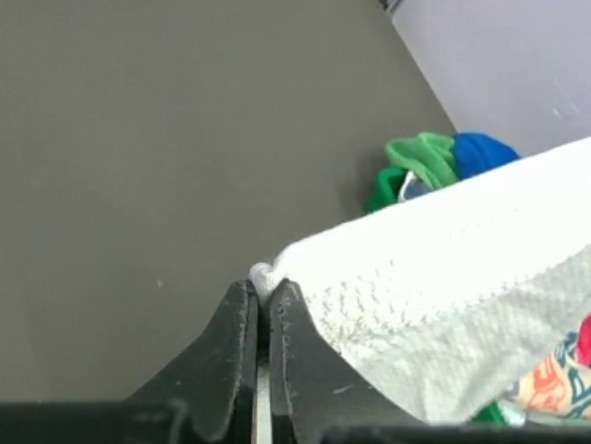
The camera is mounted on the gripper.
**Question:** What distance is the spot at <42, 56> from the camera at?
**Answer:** 675 millimetres

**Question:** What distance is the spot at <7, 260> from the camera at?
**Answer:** 556 millimetres

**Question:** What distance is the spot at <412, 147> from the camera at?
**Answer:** 762 millimetres

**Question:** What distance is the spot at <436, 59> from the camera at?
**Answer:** 1010 millimetres

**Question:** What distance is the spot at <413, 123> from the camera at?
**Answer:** 899 millimetres

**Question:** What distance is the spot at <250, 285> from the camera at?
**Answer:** 140 millimetres

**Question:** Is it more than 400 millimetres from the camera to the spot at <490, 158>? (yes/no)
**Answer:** yes

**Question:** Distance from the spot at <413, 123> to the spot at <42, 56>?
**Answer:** 506 millimetres

